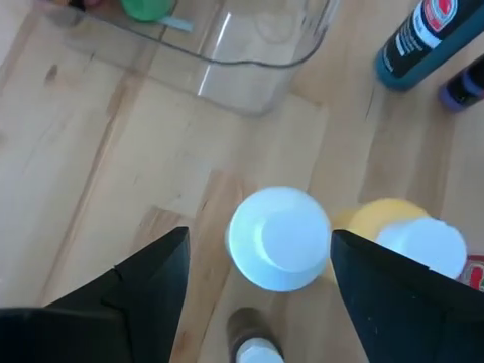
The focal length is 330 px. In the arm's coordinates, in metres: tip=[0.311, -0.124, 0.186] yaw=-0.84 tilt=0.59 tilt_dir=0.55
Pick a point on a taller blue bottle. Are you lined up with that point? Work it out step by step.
Taller blue bottle: at (445, 23)
Spot straight below the gripper: (219, 253)
Offset right in the image ≈ 0.148 m
Offset up in the image ≈ 0.156 m
Image right, in the arm's axes = (cos(yaw), sin(yaw)) = (cos(-0.84), sin(-0.84)) = (0.667, -0.745)
Image up, in the arm's axes = (-sin(yaw), cos(yaw)) = (0.745, 0.667)
Move = offset right * image right + offset up * image up = 0.148 * (0.667, -0.745) + 0.156 * (0.745, 0.667) = (0.215, -0.006) m
Goal = tip + move = (0.311, -0.124) + (0.215, -0.006) = (0.526, -0.130) m
Distance to move = sqrt(0.215^2 + (-0.006)^2) = 0.215 m
Lined up (within 0.02 m)? 0.215 >= 0.02, so no
